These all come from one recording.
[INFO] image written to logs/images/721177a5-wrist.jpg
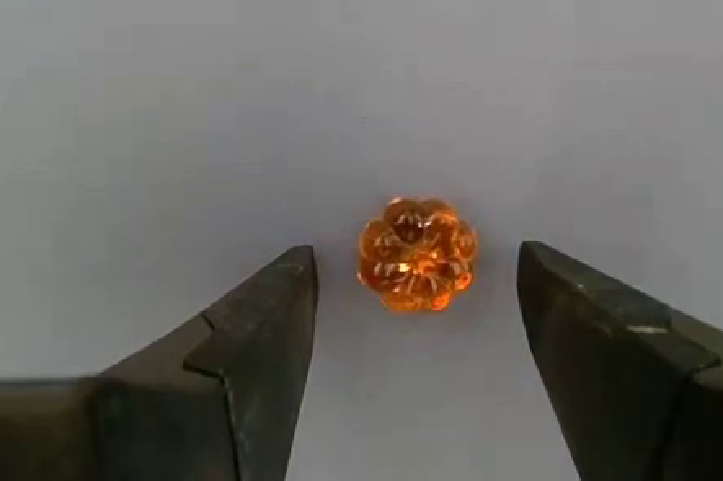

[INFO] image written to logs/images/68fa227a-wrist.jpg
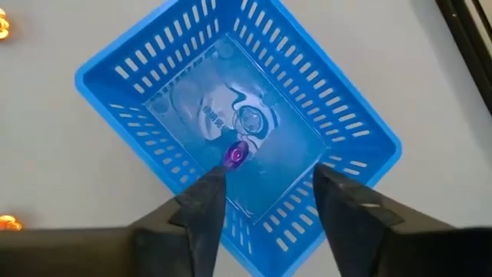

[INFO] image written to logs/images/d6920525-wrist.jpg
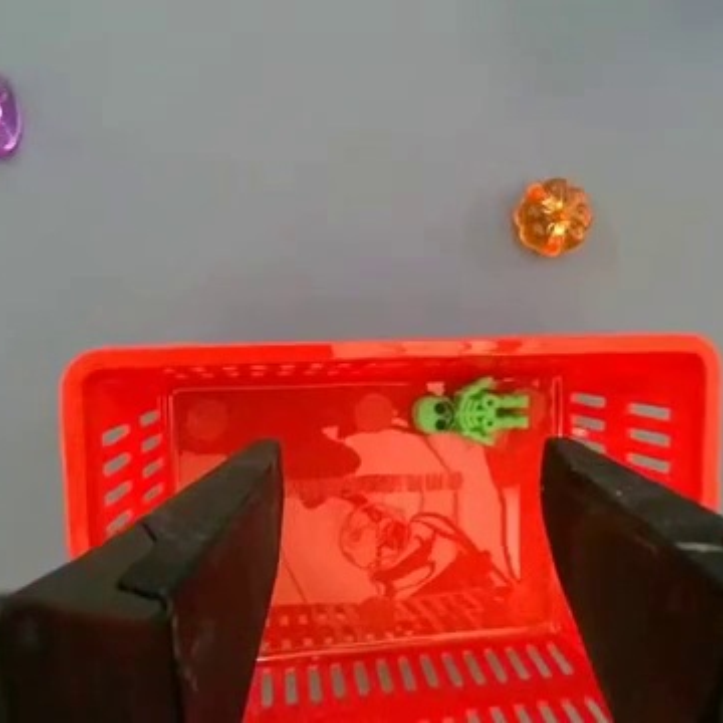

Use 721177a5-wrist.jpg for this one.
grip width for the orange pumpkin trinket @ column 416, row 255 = 0.022 m.
